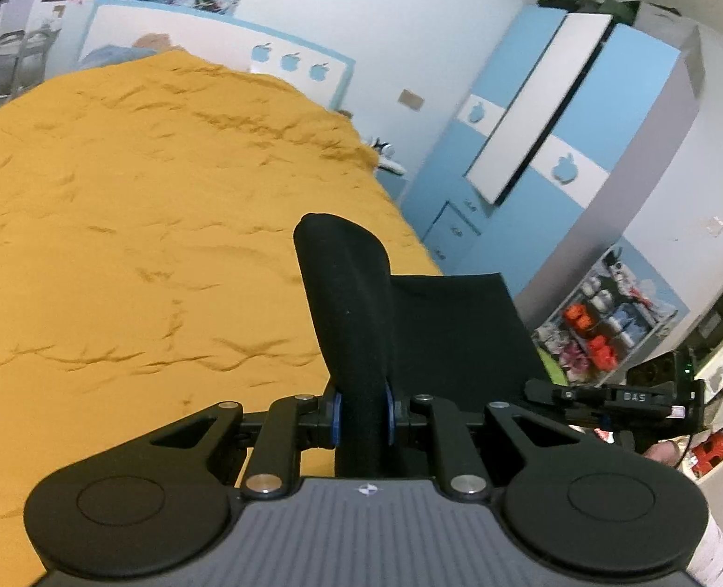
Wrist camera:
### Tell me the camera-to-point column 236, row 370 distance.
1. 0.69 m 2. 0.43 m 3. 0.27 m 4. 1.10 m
2

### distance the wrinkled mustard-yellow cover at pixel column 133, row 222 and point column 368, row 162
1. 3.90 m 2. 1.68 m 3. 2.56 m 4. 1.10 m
4

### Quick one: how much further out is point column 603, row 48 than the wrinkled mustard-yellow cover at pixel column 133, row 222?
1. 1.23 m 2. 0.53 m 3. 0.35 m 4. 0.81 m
2

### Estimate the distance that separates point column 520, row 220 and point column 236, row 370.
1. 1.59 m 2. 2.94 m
1

